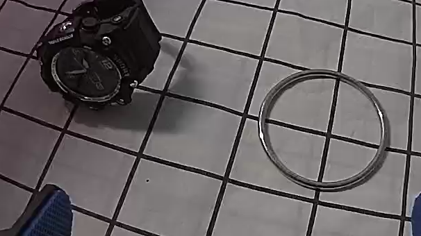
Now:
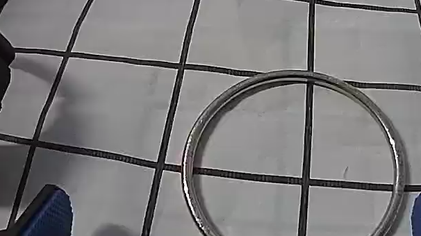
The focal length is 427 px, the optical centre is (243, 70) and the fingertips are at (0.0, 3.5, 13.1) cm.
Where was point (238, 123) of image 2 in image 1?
[293, 96]
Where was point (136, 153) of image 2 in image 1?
[231, 106]
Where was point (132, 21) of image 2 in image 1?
[229, 25]
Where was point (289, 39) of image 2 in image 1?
[328, 51]
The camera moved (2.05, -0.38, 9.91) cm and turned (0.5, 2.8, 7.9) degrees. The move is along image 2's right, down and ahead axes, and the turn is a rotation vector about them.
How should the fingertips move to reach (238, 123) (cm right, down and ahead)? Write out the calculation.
In image 1: (293, 96)
Lens distortion: small
Corrected for the turn = (293, 96) rotated by (-0.5, -2.8, -7.9) degrees = (275, 94)
Parallax in x = 275 − 238 = 37 px
Pixels from centre = 275 − 243 = 32 px
Depth = (focal length × move right − pixels from centre × move ahead) ÷ parallax = (427 × 2.05 − 32 × 9.91) ÷ 37 = (875.35 − 317.12) ÷ 37 = 558.23 ÷ 37 = 15.1 cm
Right of the camera = (x − centre x) × depth ÷ focal length = (238 − 243) × 15.1 ÷ 427 = -0.2 cm
Down from the camera = (y − centre y) × depth ÷ focal length = (123 − 70) × 15.1 ÷ 427 = 1.9 cm
Offset = (right, down, depth) − fingertips = (-0.2, 1.9, 15.1) − (0.0, 3.5, 13.1) = (-0.2, -1.6, 2.0) cm
Between the fingers? no
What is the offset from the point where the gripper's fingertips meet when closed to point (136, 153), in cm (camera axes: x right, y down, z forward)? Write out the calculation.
In image 1: (231, 106)
Lens distortion: small
Corrected for the turn = (231, 106) rotated by (-0.5, -2.8, -7.9) degrees = (215, 113)
Parallax in x = 215 − 136 = 79 px
Pixels from centre = 215 − 243 = -28 px
Depth = (focal length × move right − pixels from centre × move ahead) ÷ parallax = (427 × 2.05 − (-28) × 9.91) ÷ 79 = (875.35 − (-277.48)) ÷ 79 = 1152.83 ÷ 79 = 14.6 cm
Right of the camera ≈ -3.8 cm
Down from the camera ≈ 3.0 cm
Offset = (right, down, depth) − fingertips = (-3.8, 3.0, 14.6) − (0.0, 3.5, 13.1) = (-3.8, -0.5, 1.5) cm
Between the fingers? no
